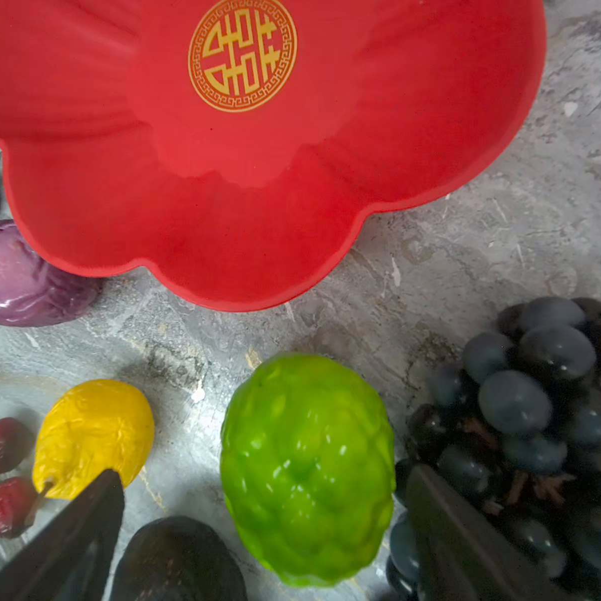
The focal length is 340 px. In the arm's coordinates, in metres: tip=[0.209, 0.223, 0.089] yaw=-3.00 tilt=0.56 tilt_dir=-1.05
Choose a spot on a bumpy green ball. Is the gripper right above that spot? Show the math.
Bumpy green ball: pixel (307, 432)
Where the gripper would land: (266, 468)
Offset right in the picture: about 0.013 m
Offset up in the picture: about 0.010 m
Picture right, in the arm's axes = (cos(yaw), sin(yaw)) = (cos(-3.00), sin(-3.00)) = (-0.990, -0.141)
Picture up, in the arm's axes = (-sin(yaw), cos(yaw)) = (0.141, -0.990)
Move = offset right * picture right + offset up * picture up = 0.013 * (-0.990, -0.141) + 0.010 * (0.141, -0.990) = (-0.011, -0.012) m
Target = tip + move = (0.209, 0.223) + (-0.011, -0.012) = (0.198, 0.211) m
Length of the move = sqrt((-0.011)^2 + (-0.012)^2) = 0.016 m
Lined up (within 0.02 m)? 0.016 < 0.02, so yes
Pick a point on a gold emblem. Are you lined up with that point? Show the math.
Gold emblem: pixel (244, 38)
Where the gripper would land: (266, 468)
Offset right in the picture: about -0.024 m
Offset up in the picture: about 0.182 m
Picture right, in the arm's axes = (cos(yaw), sin(yaw)) = (cos(-3.00), sin(-3.00)) = (-0.990, -0.141)
Picture up, in the arm's axes = (-sin(yaw), cos(yaw)) = (0.141, -0.990)
Move = offset right * picture right + offset up * picture up = -0.024 * (-0.990, -0.141) + 0.182 * (0.141, -0.990) = (0.049, -0.177) m
Target = tip + move = (0.209, 0.223) + (0.049, -0.177) = (0.258, 0.046) m
Length of the move = sqrt(0.049^2 + (-0.177)^2) = 0.184 m
Lined up (within 0.02 m)? 0.184 >= 0.02, so no
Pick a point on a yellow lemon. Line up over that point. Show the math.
Yellow lemon: pixel (97, 432)
Where the gripper would land: (266, 468)
Offset right in the picture: about -0.080 m
Offset up in the picture: about -0.002 m
Picture right, in the arm's axes = (cos(yaw), sin(yaw)) = (cos(-3.00), sin(-3.00)) = (-0.990, -0.141)
Picture up, in the arm's axes = (-sin(yaw), cos(yaw)) = (0.141, -0.990)
Move = offset right * picture right + offset up * picture up = -0.080 * (-0.990, -0.141) + (-0.002) * (0.141, -0.990) = (0.079, 0.013) m
Target = tip + move = (0.209, 0.223) + (0.079, 0.013) = (0.288, 0.236) m
Length of the move = sqrt(0.079^2 + 0.013^2) = 0.080 m
Already lined up (within 0.02 m)? 0.080 >= 0.02, so no
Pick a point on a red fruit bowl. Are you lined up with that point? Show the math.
Red fruit bowl: pixel (207, 136)
Where the gripper would land: (266, 468)
Offset right in the picture: about -0.045 m
Offset up in the picture: about 0.135 m
Picture right, in the arm's axes = (cos(yaw), sin(yaw)) = (cos(-3.00), sin(-3.00)) = (-0.990, -0.141)
Picture up, in the arm's axes = (-sin(yaw), cos(yaw)) = (0.141, -0.990)
Move = offset right * picture right + offset up * picture up = -0.045 * (-0.990, -0.141) + 0.135 * (0.141, -0.990) = (0.064, -0.127) m
Target = tip + move = (0.209, 0.223) + (0.064, -0.127) = (0.273, 0.096) m
Length of the move = sqrt(0.064^2 + (-0.127)^2) = 0.142 m
Lined up (within 0.02 m)? 0.142 >= 0.02, so no
